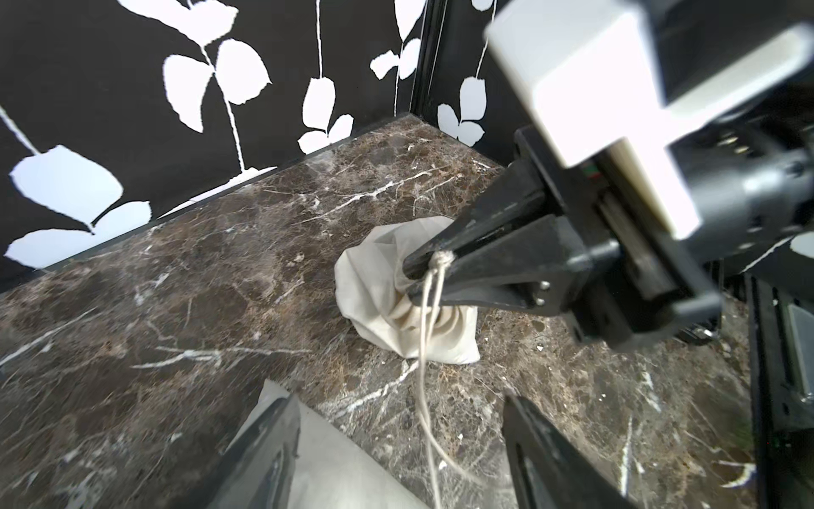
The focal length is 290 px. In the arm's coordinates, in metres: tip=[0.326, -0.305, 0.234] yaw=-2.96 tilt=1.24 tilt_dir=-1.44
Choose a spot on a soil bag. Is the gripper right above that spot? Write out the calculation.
Soil bag: at (370, 286)
Going straight down, the gripper lands at: (373, 478)
Offset right in the picture ≈ -0.012 m
Offset up in the picture ≈ 0.105 m
Picture right, in the arm's axes = (cos(yaw), sin(yaw)) = (cos(-2.96), sin(-2.96)) = (-0.984, -0.181)
Picture up, in the arm's axes = (-sin(yaw), cos(yaw)) = (0.181, -0.984)
Move = offset right * picture right + offset up * picture up = -0.012 * (-0.984, -0.181) + 0.105 * (0.181, -0.984) = (0.031, -0.101) m
New position = tip + move = (0.326, -0.305) + (0.031, -0.101) = (0.357, -0.406) m
Length of the move = sqrt(0.031^2 + (-0.101)^2) = 0.106 m
Lined up (within 0.02 m)? 0.106 >= 0.02, so no
